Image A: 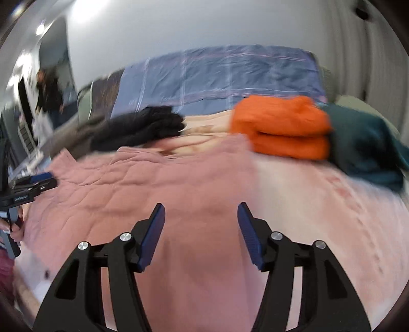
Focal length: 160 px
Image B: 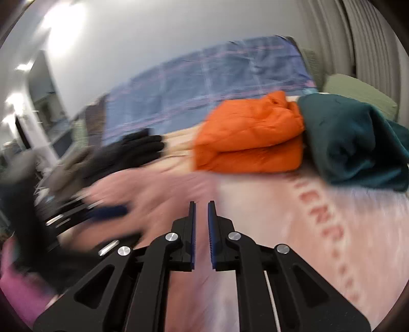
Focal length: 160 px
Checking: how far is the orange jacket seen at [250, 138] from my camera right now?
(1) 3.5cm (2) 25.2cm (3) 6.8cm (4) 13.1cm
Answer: 2
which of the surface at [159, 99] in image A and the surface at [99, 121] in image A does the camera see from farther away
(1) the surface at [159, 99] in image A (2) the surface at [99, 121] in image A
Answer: 1
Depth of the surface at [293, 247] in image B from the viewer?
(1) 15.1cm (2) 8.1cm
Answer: 1
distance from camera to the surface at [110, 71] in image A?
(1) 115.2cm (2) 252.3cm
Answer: 1
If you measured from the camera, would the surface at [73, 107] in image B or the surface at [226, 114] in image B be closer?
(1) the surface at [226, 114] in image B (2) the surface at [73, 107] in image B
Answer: 1
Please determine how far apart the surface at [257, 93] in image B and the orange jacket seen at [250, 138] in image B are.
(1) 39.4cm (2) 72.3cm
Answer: 2
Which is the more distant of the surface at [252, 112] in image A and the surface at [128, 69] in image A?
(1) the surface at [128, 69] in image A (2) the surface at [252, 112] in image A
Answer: 1
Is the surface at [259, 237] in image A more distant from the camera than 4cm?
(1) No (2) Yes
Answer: 2
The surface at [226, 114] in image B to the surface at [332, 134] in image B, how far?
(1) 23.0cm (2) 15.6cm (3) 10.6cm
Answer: 1
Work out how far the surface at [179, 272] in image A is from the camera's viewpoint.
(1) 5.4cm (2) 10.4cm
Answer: 2
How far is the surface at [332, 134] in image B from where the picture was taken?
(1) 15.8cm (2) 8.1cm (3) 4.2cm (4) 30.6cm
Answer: 1
